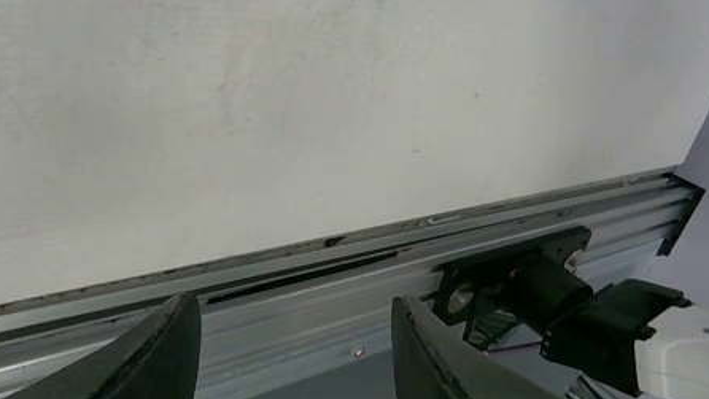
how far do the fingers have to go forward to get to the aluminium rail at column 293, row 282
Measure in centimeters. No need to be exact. 17 centimeters
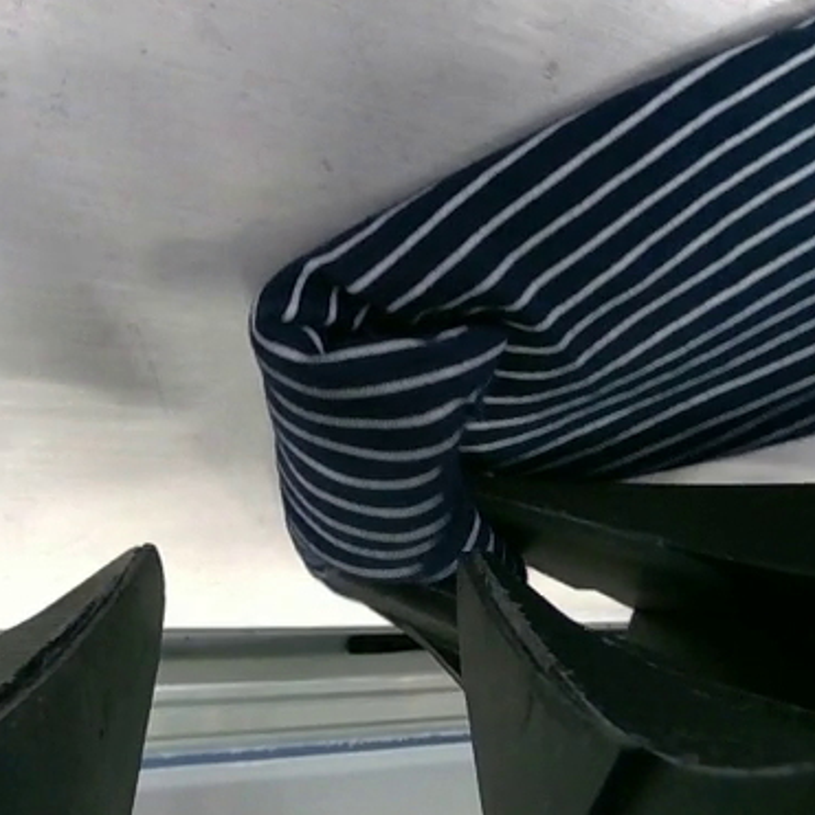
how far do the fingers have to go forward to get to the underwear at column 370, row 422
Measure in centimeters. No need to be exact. 2 centimeters
